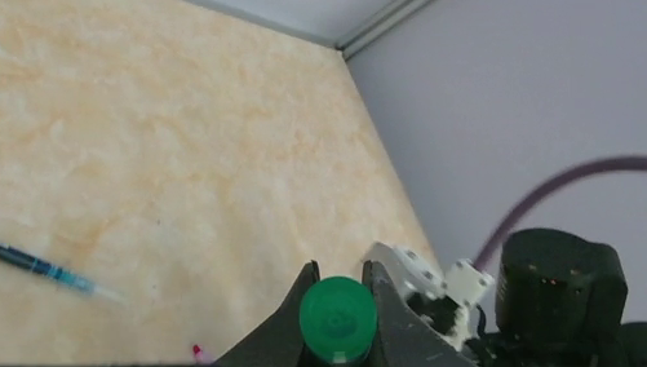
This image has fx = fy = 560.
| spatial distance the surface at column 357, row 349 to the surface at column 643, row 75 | 76.5 cm |
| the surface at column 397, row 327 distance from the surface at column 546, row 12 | 78.7 cm |
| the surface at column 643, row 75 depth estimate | 71.4 cm |
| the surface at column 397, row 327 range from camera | 9.9 cm |
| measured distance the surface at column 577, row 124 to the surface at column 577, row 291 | 52.2 cm |
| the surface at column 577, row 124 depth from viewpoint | 76.0 cm |
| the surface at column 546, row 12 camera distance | 77.6 cm |
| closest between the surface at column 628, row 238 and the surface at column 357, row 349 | the surface at column 357, row 349 |
